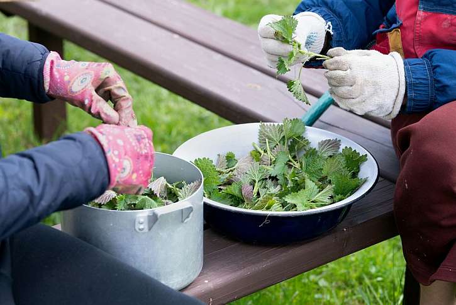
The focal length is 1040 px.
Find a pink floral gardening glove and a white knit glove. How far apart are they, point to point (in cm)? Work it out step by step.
Pink floral gardening glove: at (89, 88), depth ≈ 171.4 cm
White knit glove: at (367, 81), depth ≈ 179.8 cm
Offset in the image plane ≈ 47.1 cm
Depth offset = 179.8 - 171.4 = 8.4 cm
Distance = √(offset in the image plane² + depth offset²) = √(47.1² + 8.4²) = 47.8 cm
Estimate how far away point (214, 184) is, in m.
1.82
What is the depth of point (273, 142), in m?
1.96
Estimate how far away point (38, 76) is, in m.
1.75
